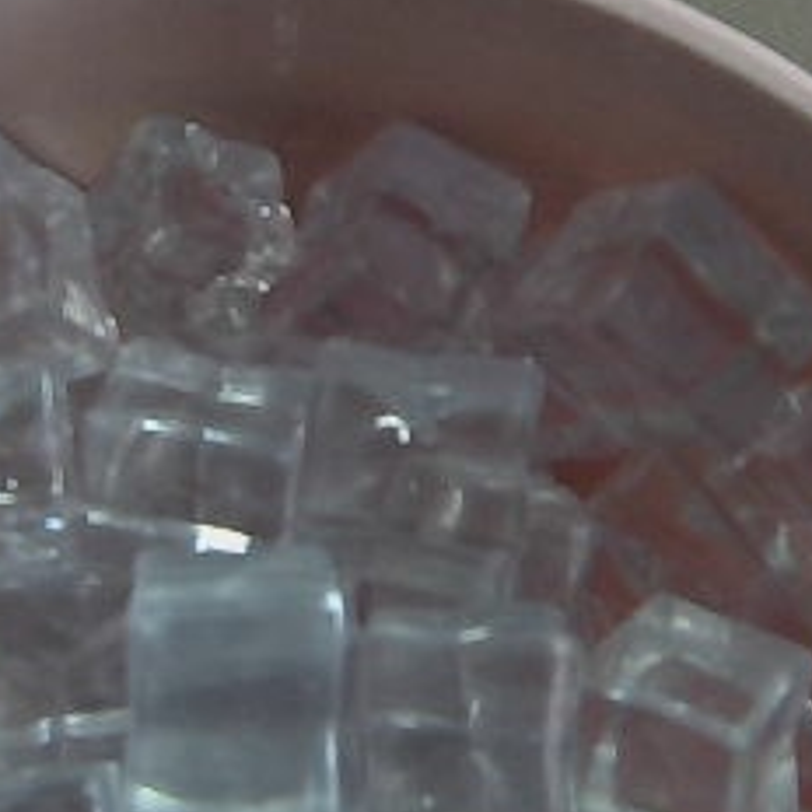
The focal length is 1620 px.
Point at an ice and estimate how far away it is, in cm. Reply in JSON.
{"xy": [232, 635], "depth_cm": 15.6}
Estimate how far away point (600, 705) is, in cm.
17.6
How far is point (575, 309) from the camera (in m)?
0.178
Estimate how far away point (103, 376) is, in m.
0.185
